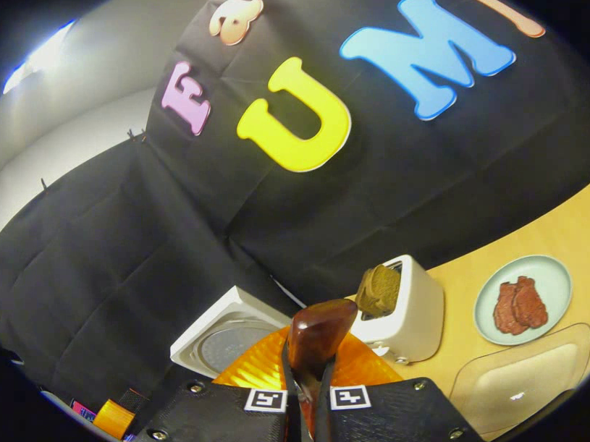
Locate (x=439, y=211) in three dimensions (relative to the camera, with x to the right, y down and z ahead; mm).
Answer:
(360, -30, 498)

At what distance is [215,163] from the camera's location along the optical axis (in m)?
0.719

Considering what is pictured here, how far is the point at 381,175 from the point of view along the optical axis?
53.6 cm

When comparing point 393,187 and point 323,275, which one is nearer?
point 393,187

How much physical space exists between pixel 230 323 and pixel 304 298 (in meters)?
0.583

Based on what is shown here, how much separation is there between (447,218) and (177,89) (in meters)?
1.017

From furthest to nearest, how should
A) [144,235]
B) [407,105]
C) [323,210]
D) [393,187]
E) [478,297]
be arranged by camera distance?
[144,235] > [323,210] > [393,187] > [407,105] > [478,297]

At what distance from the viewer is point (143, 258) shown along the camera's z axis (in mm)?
848

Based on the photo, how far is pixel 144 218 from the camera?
0.816 m

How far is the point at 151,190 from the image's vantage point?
0.788m

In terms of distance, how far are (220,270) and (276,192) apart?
0.378 meters

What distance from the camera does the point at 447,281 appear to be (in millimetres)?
465

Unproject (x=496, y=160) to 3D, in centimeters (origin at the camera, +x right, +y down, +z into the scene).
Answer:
(44.5, -15.9, 35.4)

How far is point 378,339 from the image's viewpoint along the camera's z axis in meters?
0.310

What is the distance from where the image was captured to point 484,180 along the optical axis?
1.291 ft

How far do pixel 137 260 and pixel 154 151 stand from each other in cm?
54.2

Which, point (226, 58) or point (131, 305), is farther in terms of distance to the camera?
point (131, 305)

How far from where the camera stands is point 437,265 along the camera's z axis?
0.569m

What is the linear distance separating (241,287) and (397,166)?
0.666 meters

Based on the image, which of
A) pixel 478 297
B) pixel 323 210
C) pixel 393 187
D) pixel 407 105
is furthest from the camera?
pixel 323 210

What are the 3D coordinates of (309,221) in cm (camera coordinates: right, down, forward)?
(4.4, 0.2, 69.8)

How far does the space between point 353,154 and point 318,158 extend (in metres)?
0.094

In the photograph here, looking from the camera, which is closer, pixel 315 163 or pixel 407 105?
pixel 407 105
